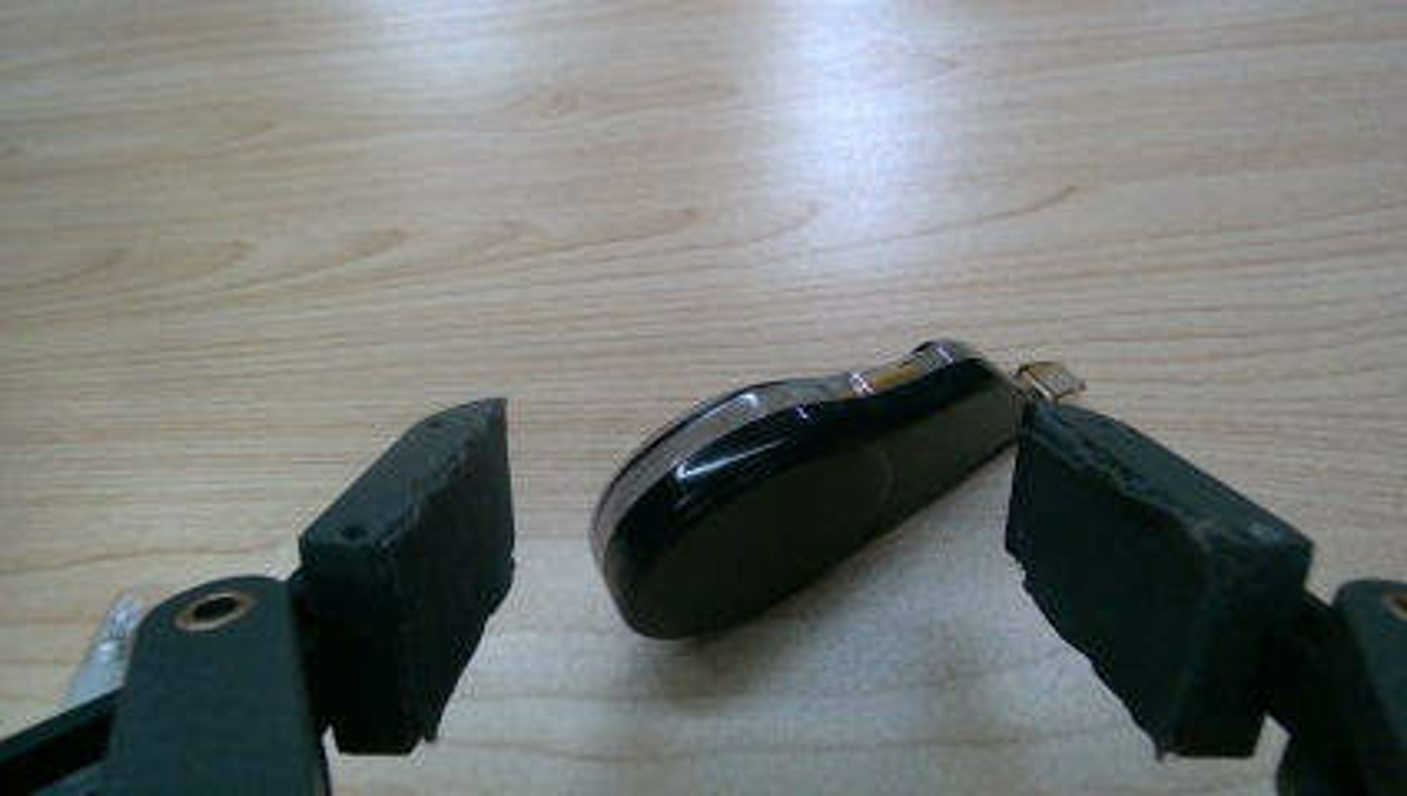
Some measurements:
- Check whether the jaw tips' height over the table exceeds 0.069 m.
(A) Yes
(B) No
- B
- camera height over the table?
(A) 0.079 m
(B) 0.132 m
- B
